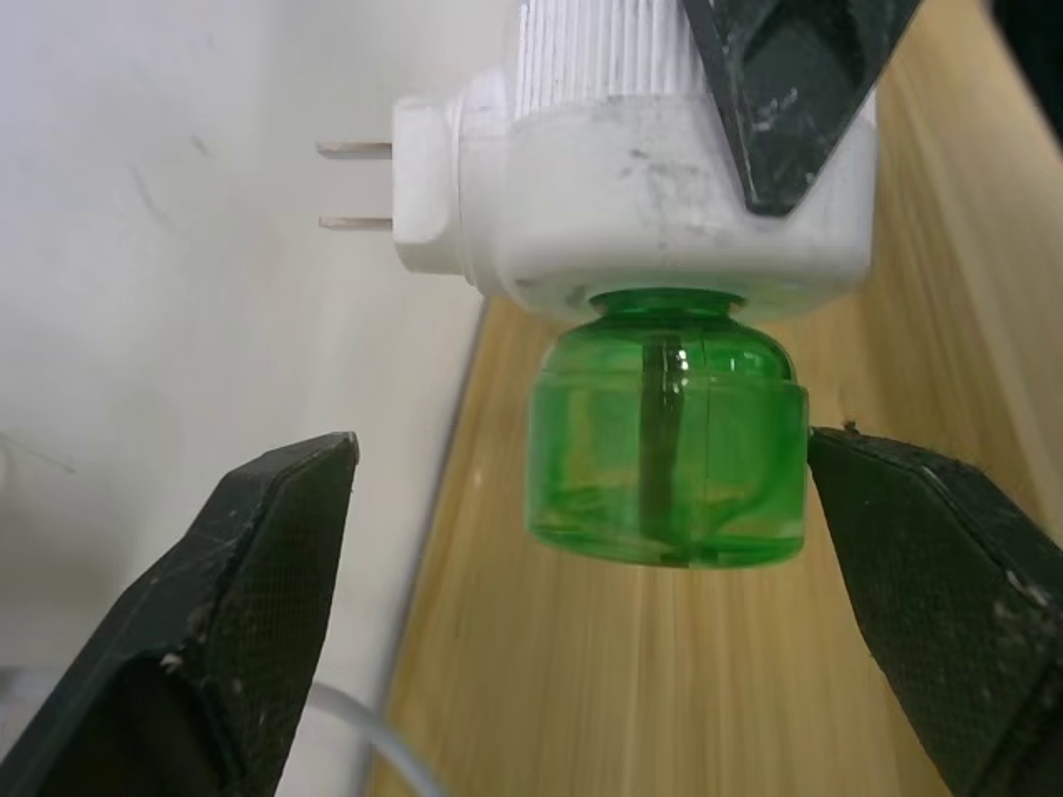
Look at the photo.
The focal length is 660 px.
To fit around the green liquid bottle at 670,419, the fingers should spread 0.038 m.
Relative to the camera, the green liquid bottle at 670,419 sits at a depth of 0.082 m.
